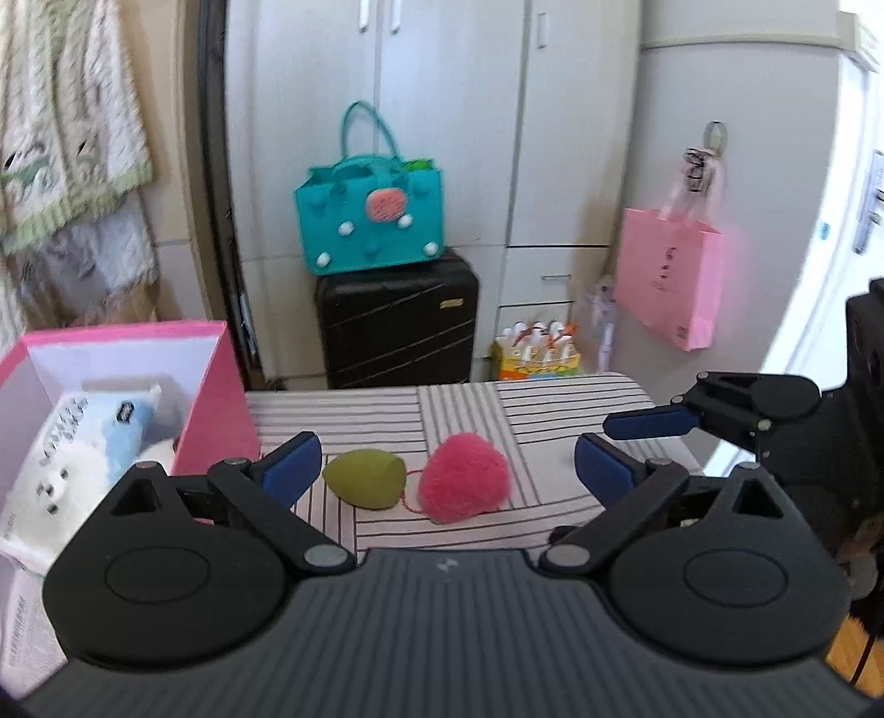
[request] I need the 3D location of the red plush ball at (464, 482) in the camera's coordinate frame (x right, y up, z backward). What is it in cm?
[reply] (1.2, -8.7, -24.5)
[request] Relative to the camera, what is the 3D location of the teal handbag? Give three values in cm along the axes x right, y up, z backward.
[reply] (-14.4, 25.0, -75.5)
